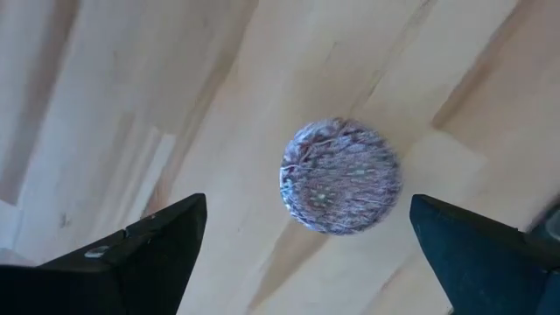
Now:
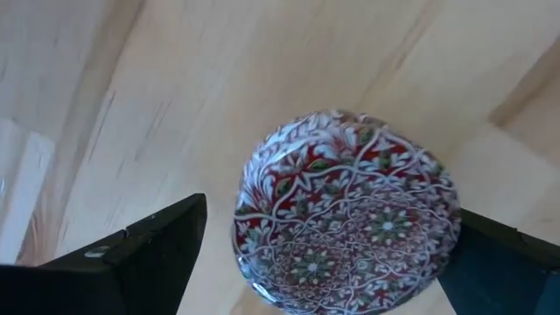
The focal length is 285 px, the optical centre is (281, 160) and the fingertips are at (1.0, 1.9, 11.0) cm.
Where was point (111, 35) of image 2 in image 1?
[212, 83]
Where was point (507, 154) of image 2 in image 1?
[447, 147]
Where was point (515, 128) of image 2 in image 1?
[450, 129]
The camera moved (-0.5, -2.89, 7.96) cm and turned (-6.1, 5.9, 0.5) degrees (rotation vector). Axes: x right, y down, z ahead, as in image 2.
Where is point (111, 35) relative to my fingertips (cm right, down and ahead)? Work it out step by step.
Match in image 1: (212, 83)
Lens distortion: small
Corrected for the turn = (212, 83) rotated by (6.1, -5.9, -0.5) degrees = (176, 47)
Shift in x = 176 - 111 = 65 px
Pixels from centre = 176 - 281 = -105 px
Depth = (focal length * move right - pixels from centre * move ahead) / shift = (285 * (-0.5) - (-105) * 7.96) / 65 = (-142.5 - (-835.8)) / 65 = 693.3 / 65 = 10.7 cm
Right of the camera ~ -6.5 cm
Down from the camera ~ -4.8 cm
From the fingertips = (right, down, depth) - fingertips = (-6.5, -4.8, 10.7) - (1.0, 1.9, 11.0) = (-7.5, -6.7, -0.3) cm
Would the fingertips close on that exact spot? no
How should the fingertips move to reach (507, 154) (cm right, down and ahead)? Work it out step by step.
Match in image 1: (447, 147)
Lens distortion: small
Corrected for the turn = (447, 147) rotated by (6.1, -5.9, -0.5) degrees = (411, 117)
Shift in x = 411 - 507 = -96 px
Pixels from centre = 411 - 281 = 130 px
Depth = (focal length * move right - pixels from centre * move ahead) / shift = (285 * (-0.5) - 130 * 7.96) / (-96) = (-142.5 - 1034.8) / (-96) = -1177.3 / (-96) = 12.3 cm
Right of the camera = (x - centre x) * depth / focal length = (507 - 281) * 12.3 / 285 = 9.8 cm
Down from the camera = (y - centre y) * depth / focal length = (154 - 160) * 12.3 / 285 = -0.3 cm
From the fingertips = (right, down, depth) - fingertips = (9.8, -0.3, 12.3) - (1.0, 1.9, 11.0) = (8.8, -2.2, 1.3) cm
Would the fingertips close on that exact spot? no
